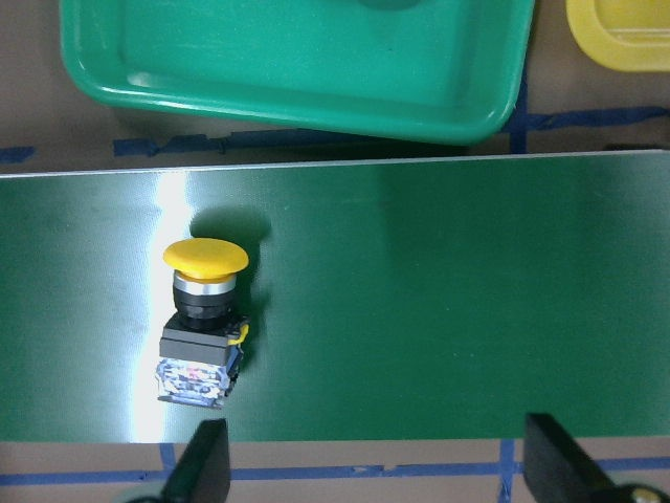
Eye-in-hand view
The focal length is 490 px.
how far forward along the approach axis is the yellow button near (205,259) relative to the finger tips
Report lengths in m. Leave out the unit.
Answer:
0.072
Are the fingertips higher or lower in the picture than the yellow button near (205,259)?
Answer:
Lower.
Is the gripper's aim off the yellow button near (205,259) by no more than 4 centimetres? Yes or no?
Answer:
No.
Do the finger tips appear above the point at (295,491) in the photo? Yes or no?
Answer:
Yes.
